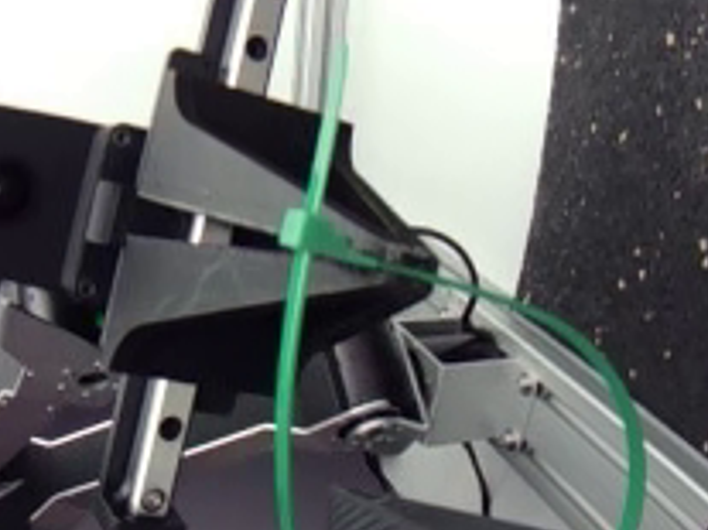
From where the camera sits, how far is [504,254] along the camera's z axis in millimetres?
548

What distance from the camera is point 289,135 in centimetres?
18.5

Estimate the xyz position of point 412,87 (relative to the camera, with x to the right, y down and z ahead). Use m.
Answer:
(0.053, -0.151, 0.654)

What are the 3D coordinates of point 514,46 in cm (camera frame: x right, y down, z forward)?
(11.5, -15.0, 51.9)

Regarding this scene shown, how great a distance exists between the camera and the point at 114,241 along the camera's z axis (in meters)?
0.18

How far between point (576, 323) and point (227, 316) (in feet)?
1.17

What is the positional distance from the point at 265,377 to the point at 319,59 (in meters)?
0.63

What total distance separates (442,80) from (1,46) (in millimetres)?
415

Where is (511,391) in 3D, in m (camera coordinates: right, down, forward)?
(0.098, 0.076, 0.469)

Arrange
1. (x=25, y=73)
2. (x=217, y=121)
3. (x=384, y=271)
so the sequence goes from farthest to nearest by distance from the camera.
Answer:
1. (x=25, y=73)
2. (x=217, y=121)
3. (x=384, y=271)

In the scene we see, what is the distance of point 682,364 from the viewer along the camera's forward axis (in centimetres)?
38.0

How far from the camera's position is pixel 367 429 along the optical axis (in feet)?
1.50

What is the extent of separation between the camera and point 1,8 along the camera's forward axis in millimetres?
659

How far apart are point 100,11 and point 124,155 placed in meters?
0.59

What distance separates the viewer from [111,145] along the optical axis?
18.7 centimetres

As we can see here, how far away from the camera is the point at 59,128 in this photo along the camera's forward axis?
7.42 inches

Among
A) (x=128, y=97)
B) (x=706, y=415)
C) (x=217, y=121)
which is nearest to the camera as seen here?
(x=217, y=121)

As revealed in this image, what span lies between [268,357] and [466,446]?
0.40m

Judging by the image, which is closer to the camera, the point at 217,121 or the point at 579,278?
the point at 217,121

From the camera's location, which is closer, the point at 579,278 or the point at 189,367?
the point at 189,367

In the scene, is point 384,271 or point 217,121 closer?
point 384,271

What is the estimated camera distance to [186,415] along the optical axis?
19.1 cm

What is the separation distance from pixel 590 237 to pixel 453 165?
0.587ft
